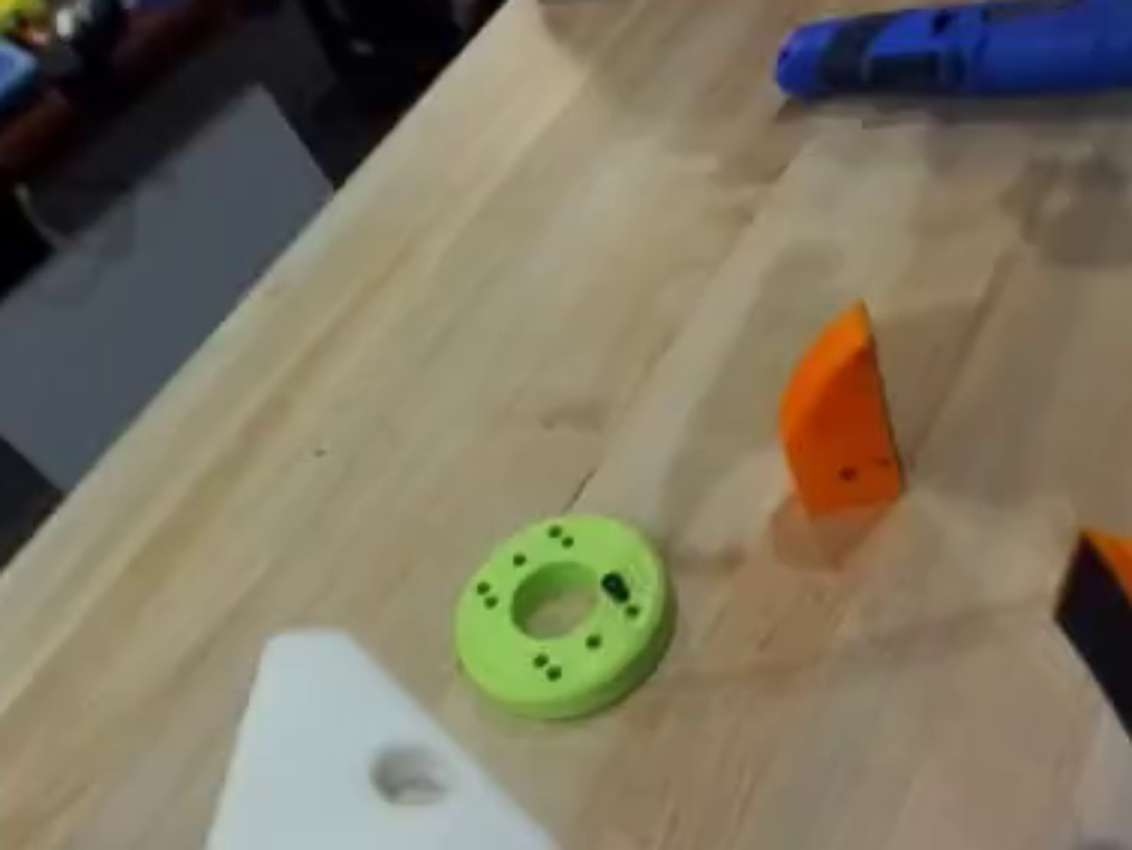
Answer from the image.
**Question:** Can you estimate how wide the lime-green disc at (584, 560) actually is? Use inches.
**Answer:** 3.5 inches

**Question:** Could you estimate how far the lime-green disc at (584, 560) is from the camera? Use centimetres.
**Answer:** 44.4 centimetres

